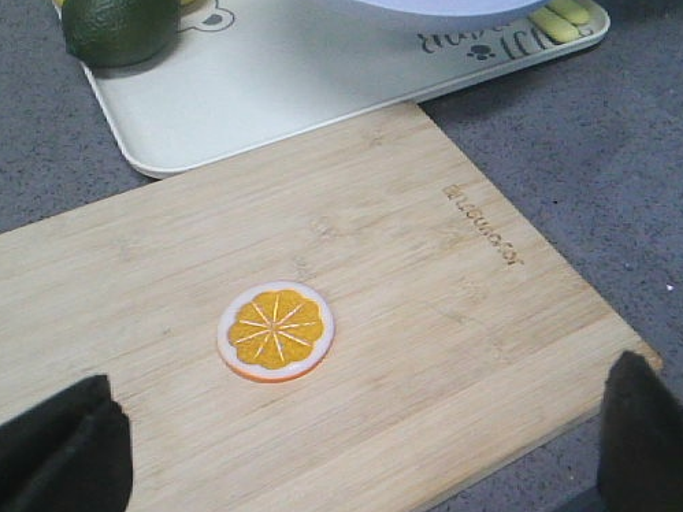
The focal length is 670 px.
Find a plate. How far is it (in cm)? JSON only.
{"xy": [481, 13], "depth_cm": 38.7}
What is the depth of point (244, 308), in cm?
33.8
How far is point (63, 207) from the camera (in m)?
0.402
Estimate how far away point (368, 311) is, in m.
0.343
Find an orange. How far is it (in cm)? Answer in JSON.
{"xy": [277, 327], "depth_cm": 33.1}
